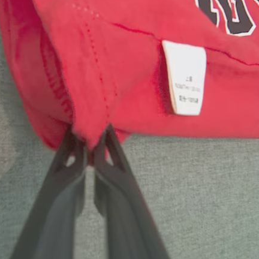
**Question:** how about the point at (24, 150), is it farther than 11 inches from the camera
**Answer:** no

**Question:** Between the point at (30, 77) and the point at (169, 231), what's closest to the camera?
**Answer:** the point at (30, 77)

**Question:** How far is the point at (34, 76) from me, looking through this camera?
**Answer:** 4.3 inches

**Question:** What distance separates the point at (208, 6) from the camera?
**Answer:** 7.7 inches

**Question:** How far off is the point at (222, 246) from whoever took this picture?
**Answer:** 7.7 inches

**Question:** what is distance of the point at (27, 171) to the camera
**Answer:** 4.7 inches

**Question:** What is the direct line distance between the point at (30, 77) and the point at (24, 150)?
**Answer:** 1.2 inches

